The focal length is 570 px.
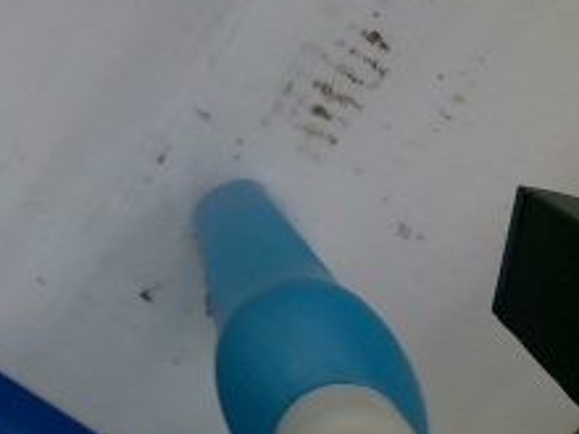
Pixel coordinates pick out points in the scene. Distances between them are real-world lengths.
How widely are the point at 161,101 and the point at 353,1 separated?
0.356 ft

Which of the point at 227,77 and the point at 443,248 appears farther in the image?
the point at 443,248

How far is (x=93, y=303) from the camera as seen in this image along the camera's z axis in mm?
302

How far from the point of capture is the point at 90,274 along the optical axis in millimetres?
298

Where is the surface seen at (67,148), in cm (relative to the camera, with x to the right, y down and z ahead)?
(-11.5, -3.5, 28.0)

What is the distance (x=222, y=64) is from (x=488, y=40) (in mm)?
137

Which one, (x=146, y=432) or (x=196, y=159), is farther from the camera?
(x=146, y=432)

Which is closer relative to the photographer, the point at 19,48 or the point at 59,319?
the point at 19,48

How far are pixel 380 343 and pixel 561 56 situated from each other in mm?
235

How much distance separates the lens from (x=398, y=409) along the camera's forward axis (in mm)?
141

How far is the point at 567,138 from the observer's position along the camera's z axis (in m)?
0.332

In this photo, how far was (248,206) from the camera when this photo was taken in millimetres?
249

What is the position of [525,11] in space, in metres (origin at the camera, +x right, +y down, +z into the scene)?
(0.117, -0.105, 0.311)

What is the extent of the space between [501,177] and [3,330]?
0.283 m

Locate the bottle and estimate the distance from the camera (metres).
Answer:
(306, 356), 0.145 metres

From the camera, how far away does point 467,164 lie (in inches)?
12.77

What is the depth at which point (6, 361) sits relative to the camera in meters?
0.300

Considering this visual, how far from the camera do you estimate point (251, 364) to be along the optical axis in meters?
0.148
